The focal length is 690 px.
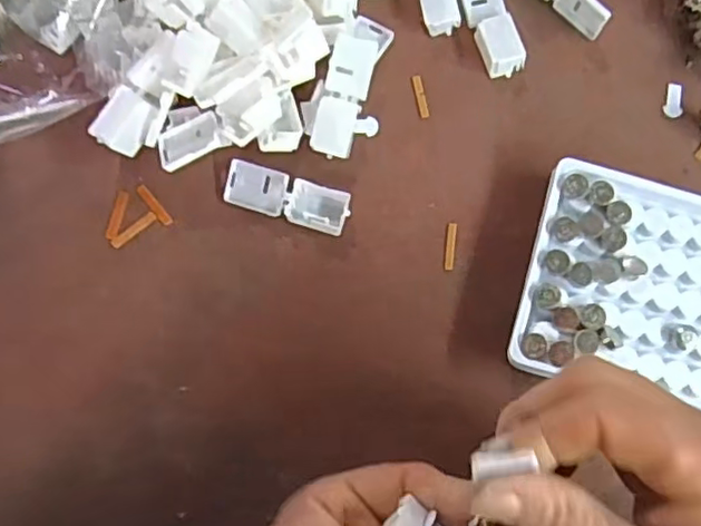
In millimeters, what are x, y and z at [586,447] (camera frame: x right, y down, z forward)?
(68, 53, 190)

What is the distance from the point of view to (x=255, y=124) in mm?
300

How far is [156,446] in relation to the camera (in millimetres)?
299

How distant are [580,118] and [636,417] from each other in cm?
18.7

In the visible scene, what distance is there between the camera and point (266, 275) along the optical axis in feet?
1.027

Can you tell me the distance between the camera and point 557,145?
0.325 m

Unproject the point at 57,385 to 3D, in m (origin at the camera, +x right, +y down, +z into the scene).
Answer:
(-0.122, 0.052, 0.309)

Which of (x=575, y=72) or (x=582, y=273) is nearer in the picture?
(x=582, y=273)

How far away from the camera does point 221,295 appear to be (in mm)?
314

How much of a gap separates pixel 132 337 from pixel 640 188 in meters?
0.232

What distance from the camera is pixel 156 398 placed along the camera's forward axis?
30.5 cm

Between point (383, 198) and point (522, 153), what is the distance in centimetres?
7.0

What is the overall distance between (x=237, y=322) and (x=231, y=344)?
10mm

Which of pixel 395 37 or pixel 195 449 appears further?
pixel 395 37

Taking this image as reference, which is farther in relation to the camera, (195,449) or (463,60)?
(463,60)

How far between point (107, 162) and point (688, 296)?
0.265 metres

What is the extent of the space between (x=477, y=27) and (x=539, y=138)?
0.063 m

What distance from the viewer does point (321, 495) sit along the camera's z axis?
244mm

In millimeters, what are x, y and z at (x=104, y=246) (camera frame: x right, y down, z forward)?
(-107, -7, 323)

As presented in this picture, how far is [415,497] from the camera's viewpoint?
0.759 feet

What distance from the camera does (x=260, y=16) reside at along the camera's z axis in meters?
0.313
